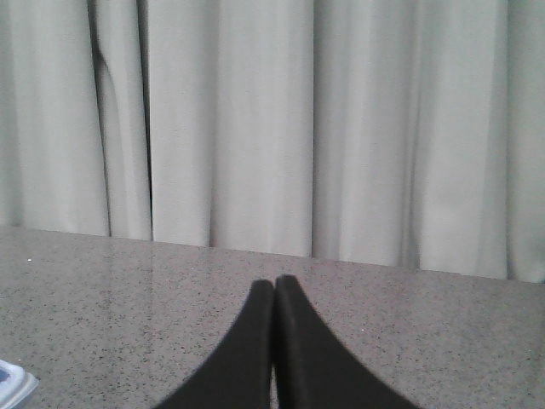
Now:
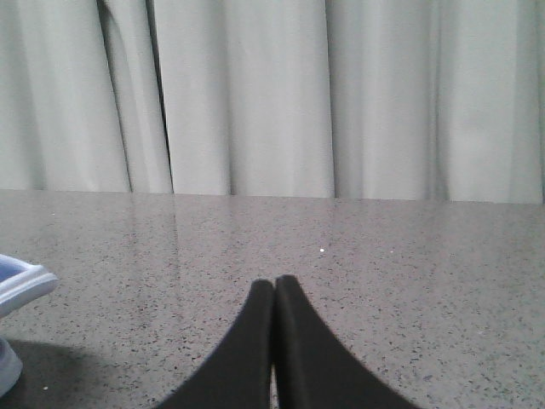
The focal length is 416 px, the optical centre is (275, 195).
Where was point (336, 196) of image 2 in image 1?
[313, 257]
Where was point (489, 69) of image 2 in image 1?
[462, 150]
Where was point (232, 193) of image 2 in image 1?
[212, 246]
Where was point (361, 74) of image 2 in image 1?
[343, 143]
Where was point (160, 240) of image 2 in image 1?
[136, 301]
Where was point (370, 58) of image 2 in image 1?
[353, 130]
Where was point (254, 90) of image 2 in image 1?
[240, 148]
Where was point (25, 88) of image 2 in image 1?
[11, 125]
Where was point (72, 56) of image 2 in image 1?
[63, 101]
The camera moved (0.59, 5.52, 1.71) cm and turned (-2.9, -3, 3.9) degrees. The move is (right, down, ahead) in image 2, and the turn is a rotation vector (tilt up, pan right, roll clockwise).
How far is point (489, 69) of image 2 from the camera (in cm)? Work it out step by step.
Match in image 1: (462, 150)
Lens distortion: small
Corrected for the turn = (462, 150) rotated by (2.9, 3, -3.9) degrees = (486, 113)
Shift in y = 113 - 69 = 44 px
Pixels from centre = 113 - 195 = -82 px
Depth = (focal length * move down - pixels from centre * move ahead) / shift = (416 * 5.52 - (-82) * 1.71) / 44 = (2296.32 - (-140.22)) / 44 = 2436.54 / 44 = 55.4 cm
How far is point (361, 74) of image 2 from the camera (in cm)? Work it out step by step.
Match in image 1: (343, 143)
Lens distortion: small
Corrected for the turn = (343, 143) rotated by (2.9, 3, -3.9) degrees = (362, 115)
Shift in y = 115 - 74 = 41 px
Pixels from centre = 115 - 195 = -80 px
Depth = (focal length * move down - pixels from centre * move ahead) / shift = (416 * 5.52 - (-80) * 1.71) / 41 = (2296.32 - (-136.8)) / 41 = 2433.12 / 41 = 59.3 cm
